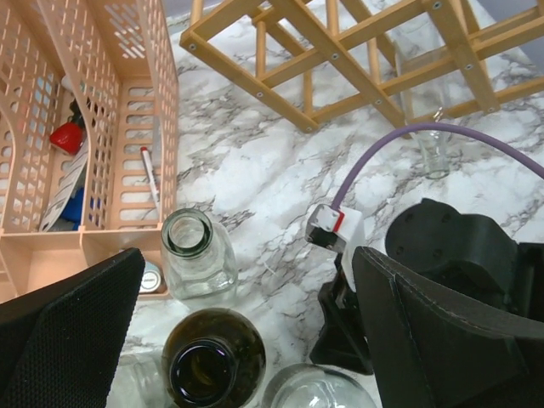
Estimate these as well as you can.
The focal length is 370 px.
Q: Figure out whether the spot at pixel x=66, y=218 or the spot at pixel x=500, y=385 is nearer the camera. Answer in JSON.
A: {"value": "spot at pixel x=500, y=385"}
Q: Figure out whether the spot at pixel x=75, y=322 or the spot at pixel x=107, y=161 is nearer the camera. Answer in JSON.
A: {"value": "spot at pixel x=75, y=322"}
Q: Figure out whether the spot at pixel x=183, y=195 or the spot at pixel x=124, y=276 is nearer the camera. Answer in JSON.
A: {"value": "spot at pixel x=124, y=276"}
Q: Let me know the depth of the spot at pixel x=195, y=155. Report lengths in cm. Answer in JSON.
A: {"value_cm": 51.2}
